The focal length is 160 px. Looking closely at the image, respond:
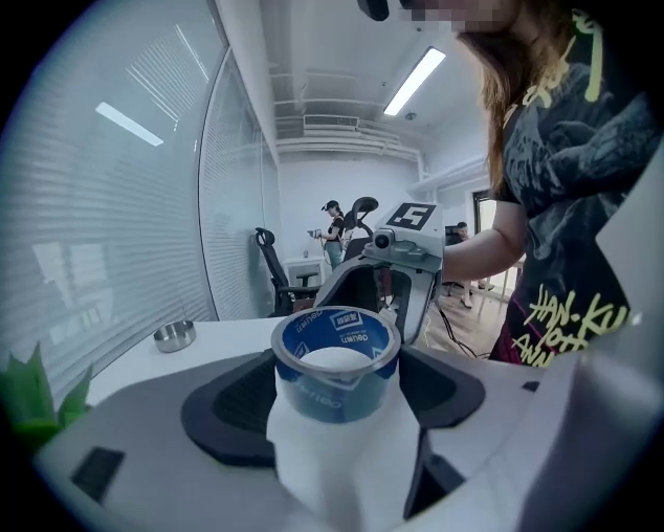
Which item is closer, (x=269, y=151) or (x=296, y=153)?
(x=269, y=151)

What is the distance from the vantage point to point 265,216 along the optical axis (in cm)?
171.6

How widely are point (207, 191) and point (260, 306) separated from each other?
101.3cm

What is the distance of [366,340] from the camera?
0.420 feet

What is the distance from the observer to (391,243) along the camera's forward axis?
0.608 ft

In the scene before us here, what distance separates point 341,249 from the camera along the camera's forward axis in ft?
8.094

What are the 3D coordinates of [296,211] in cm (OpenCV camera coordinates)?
(-64.7, -101.4, 278.6)

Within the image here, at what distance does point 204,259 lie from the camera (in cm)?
59.6

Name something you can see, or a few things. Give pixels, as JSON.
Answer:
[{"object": "tape", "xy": [336, 359]}]

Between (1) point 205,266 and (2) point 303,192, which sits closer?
(1) point 205,266

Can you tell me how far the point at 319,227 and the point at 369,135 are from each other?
198.6cm

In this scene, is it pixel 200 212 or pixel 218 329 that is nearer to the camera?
pixel 218 329

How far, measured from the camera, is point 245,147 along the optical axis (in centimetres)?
107.0

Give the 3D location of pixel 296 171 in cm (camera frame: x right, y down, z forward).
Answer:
(-66.8, -179.4, 269.5)

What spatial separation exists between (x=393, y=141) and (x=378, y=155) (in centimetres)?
45.7

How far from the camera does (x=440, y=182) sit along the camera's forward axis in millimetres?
2404

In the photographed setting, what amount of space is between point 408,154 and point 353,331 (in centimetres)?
383.3

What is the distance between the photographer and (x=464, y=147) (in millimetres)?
1844
